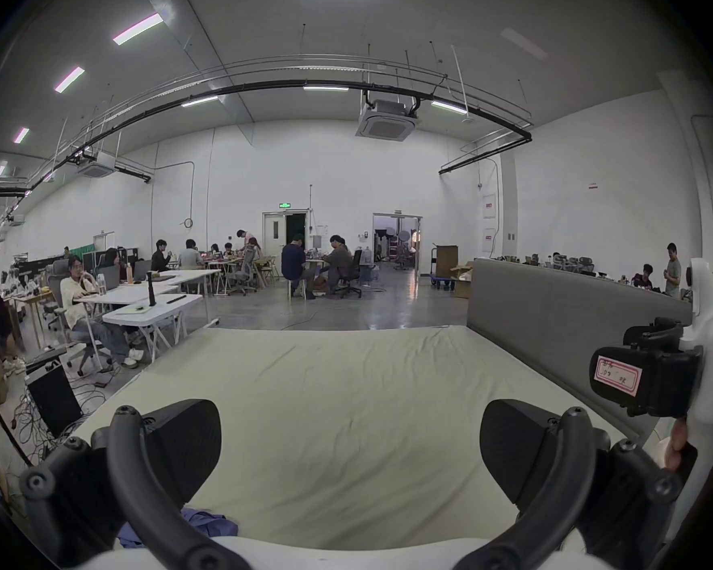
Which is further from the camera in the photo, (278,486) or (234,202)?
(234,202)

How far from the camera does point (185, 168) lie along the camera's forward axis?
5752 millimetres

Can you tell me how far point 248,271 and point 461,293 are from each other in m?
4.679

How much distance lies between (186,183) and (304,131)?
14.270 ft

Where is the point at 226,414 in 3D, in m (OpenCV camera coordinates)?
(-0.456, 0.461, 0.643)

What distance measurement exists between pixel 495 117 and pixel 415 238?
15.592 feet

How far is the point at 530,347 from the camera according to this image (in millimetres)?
962

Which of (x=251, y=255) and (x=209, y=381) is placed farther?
(x=251, y=255)

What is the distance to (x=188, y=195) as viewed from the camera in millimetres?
5964

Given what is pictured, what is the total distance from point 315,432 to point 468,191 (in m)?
8.813

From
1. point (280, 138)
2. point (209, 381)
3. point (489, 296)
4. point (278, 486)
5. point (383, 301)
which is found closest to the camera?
point (278, 486)

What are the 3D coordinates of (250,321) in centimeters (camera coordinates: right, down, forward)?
(-150.8, 52.5, 303.8)

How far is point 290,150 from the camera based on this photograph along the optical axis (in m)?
6.299

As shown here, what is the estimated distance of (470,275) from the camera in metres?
4.573

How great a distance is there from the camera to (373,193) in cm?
693.0

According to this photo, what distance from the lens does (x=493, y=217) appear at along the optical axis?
22.258 feet

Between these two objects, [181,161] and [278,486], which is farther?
[181,161]

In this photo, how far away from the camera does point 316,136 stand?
6327 mm

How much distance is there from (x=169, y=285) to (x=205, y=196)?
20.368 ft

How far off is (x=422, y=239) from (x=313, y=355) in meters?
6.959

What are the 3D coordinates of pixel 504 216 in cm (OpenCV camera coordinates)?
(485.2, -224.5, 632.6)

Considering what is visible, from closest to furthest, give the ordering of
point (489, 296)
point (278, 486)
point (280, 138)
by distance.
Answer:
point (278, 486) < point (489, 296) < point (280, 138)

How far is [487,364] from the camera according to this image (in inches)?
40.47
